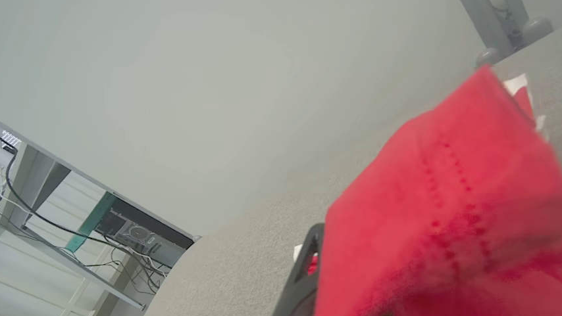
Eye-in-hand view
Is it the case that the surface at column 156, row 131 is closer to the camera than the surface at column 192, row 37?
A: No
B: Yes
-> A
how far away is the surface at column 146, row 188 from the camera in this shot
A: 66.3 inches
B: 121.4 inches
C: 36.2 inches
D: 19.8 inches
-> C
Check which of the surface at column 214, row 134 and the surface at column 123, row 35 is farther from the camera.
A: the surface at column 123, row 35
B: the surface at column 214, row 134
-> B
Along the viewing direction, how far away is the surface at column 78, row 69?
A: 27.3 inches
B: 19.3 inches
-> A
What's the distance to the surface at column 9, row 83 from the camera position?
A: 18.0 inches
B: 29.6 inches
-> B
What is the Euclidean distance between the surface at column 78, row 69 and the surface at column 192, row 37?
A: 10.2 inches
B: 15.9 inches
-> A
